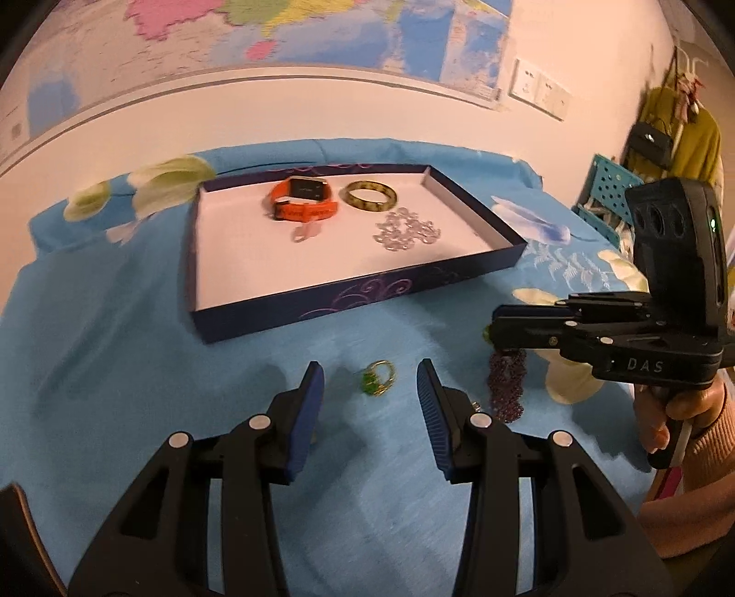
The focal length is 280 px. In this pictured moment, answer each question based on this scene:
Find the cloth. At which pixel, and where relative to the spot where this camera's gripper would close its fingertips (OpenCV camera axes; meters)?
(448,335), offset (0.056, -0.007, 0.064)

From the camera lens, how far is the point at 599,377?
0.10m

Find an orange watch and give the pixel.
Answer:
(303, 203)

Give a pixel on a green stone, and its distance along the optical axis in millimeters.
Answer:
(374, 384), 153 millimeters

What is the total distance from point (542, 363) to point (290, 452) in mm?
196

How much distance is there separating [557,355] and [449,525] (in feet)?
0.53

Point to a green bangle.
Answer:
(370, 196)

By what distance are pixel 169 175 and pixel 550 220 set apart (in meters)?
0.57

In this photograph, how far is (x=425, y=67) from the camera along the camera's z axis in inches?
12.68

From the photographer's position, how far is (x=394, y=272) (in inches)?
7.41

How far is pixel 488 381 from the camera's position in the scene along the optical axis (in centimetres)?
17.0

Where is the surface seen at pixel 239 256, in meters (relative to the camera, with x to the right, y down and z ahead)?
(-0.108, -0.032, 0.214)

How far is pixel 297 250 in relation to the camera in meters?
0.23

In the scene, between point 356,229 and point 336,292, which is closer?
point 336,292

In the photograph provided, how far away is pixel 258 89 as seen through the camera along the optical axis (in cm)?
26.3

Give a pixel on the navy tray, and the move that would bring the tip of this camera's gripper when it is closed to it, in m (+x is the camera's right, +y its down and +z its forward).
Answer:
[359,296], offset (-0.007, -0.034, 0.060)

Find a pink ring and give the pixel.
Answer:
[306,233]

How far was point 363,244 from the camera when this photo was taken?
0.25m

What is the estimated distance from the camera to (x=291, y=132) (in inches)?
12.84

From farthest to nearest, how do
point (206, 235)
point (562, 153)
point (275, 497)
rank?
point (562, 153)
point (206, 235)
point (275, 497)

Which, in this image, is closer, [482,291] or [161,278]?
[161,278]

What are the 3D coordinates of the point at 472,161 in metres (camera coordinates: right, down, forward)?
(0.191, -0.251, 0.465)

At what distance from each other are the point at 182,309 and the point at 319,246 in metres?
0.12
